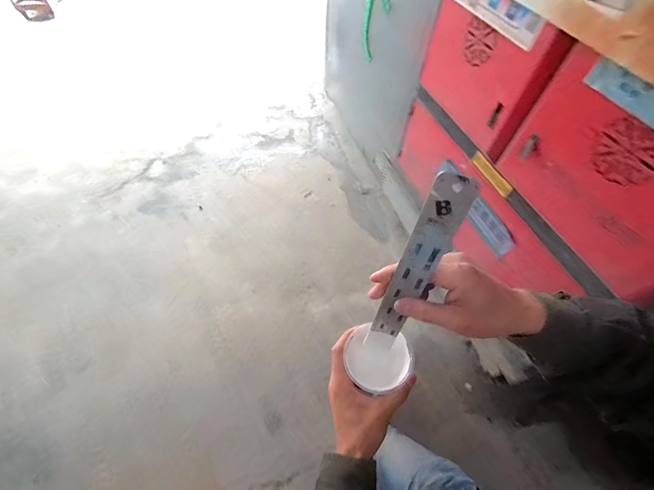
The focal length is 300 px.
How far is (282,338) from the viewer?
1.466 m

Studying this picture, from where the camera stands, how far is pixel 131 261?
169.9 cm

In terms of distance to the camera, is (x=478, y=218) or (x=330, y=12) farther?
(x=330, y=12)

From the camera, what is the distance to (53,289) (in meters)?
1.559

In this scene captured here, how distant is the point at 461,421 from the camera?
3.834 feet

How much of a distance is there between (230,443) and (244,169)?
1616 mm

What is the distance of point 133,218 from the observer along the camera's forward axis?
1847mm

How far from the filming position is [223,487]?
43.27 inches

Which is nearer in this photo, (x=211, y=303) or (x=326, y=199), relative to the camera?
(x=211, y=303)

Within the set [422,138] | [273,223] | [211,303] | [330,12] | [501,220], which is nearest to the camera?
[501,220]

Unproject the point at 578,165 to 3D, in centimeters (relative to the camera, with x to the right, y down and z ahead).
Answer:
(64.4, -20.3, 75.6)

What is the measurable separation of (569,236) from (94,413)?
1.901 meters

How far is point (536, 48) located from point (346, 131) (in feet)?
5.332

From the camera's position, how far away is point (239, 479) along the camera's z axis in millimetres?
1127

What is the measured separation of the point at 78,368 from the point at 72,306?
33.3cm

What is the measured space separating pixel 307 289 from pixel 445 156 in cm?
93.0

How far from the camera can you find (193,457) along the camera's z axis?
1.154 meters

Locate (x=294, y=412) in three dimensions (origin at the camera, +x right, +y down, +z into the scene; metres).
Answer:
(-0.141, 0.727, 1.285)

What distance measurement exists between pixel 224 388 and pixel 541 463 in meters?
1.348

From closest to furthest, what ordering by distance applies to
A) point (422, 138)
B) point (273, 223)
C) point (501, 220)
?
1. point (501, 220)
2. point (422, 138)
3. point (273, 223)

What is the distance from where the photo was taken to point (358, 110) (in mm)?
1986

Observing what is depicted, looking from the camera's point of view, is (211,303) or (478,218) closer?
(478,218)

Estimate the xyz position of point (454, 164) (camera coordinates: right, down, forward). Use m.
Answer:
(0.535, -0.335, 1.236)
